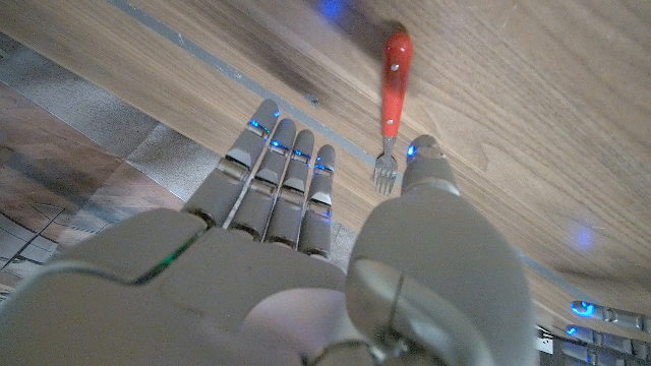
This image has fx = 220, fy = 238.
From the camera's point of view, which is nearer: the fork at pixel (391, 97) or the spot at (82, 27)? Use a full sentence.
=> In this photo, of the fork at pixel (391, 97) and the spot at (82, 27), the one closer to the camera is the fork at pixel (391, 97).
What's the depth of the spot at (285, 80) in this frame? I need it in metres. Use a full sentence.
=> The estimated depth of the spot at (285, 80) from the camera is 0.220 m.
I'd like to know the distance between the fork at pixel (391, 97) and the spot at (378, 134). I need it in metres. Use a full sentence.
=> The estimated distance from the spot at (378, 134) to the fork at pixel (391, 97) is 0.062 m.
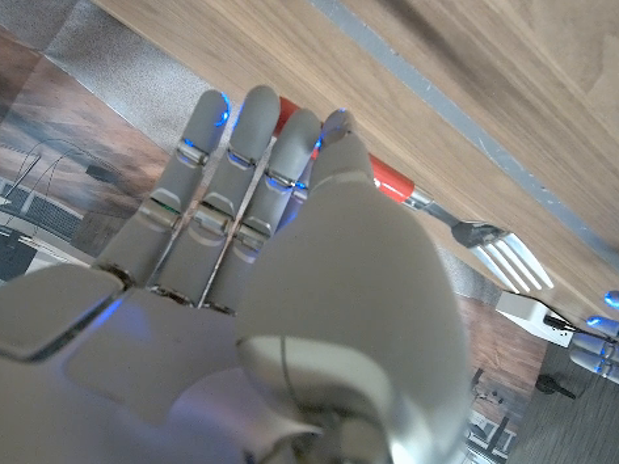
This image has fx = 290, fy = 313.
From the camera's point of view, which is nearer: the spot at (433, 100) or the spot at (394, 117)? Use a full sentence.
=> In this photo, of the spot at (433, 100) and the spot at (394, 117), the one closer to the camera is the spot at (433, 100).
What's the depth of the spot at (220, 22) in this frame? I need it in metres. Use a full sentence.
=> The estimated depth of the spot at (220, 22) from the camera is 0.286 m.
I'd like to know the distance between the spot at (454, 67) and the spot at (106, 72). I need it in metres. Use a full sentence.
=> The estimated distance from the spot at (106, 72) to the spot at (454, 67) is 0.418 m.
